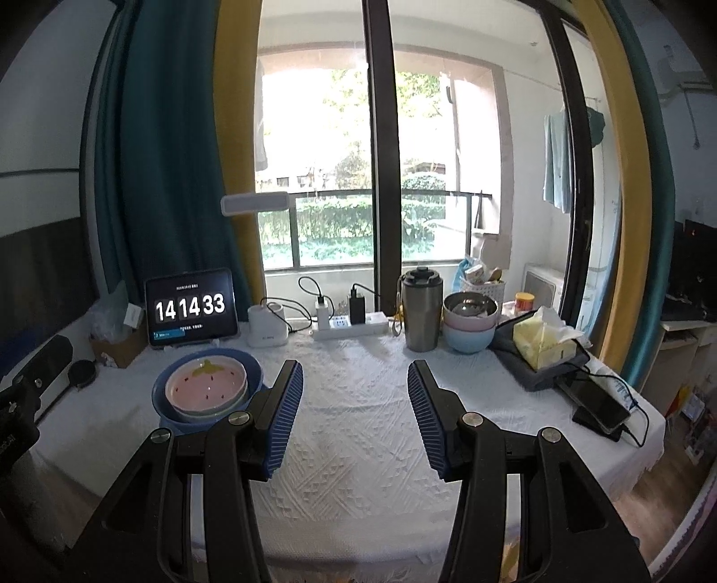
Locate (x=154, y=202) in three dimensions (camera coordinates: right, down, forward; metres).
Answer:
(-0.513, -0.231, 0.543)

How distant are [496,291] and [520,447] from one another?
626 millimetres

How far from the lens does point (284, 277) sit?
2.18 metres

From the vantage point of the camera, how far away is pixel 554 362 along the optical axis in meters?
0.39

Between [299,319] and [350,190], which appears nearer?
[299,319]

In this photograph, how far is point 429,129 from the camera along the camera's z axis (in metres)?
1.96

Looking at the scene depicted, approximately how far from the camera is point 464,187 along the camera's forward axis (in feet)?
7.07

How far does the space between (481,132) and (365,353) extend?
2.31m

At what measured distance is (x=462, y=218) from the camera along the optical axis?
7.473 ft

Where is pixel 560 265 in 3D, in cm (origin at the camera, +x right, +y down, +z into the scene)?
(191.5, -25.5, 203.7)

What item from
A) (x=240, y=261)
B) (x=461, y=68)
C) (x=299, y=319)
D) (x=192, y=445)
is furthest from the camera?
(x=461, y=68)

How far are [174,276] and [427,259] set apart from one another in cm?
211.2

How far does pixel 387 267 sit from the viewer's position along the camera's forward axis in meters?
0.79

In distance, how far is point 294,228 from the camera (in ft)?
7.00

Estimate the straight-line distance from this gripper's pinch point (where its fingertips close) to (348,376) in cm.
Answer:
39.9

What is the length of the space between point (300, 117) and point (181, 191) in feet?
4.99

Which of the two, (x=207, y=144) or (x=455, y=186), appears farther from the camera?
(x=455, y=186)

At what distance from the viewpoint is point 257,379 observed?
331mm

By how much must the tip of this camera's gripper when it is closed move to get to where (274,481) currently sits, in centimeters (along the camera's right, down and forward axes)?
(-10.3, 20.2, 15.1)

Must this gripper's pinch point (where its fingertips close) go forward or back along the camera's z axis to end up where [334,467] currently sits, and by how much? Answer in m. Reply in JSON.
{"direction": "forward", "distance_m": 0.177}

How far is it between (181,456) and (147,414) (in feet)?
1.52

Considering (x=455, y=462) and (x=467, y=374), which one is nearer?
(x=455, y=462)

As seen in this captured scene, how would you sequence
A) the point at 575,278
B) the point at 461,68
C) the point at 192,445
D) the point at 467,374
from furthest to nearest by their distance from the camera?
1. the point at 461,68
2. the point at 575,278
3. the point at 467,374
4. the point at 192,445

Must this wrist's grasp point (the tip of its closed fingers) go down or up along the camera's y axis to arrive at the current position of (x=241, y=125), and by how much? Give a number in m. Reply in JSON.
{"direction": "up", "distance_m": 0.429}

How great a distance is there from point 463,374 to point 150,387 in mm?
626

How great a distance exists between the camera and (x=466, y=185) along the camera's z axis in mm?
2148

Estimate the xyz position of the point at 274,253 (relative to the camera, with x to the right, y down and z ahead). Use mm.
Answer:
(-657, -330, 2199)
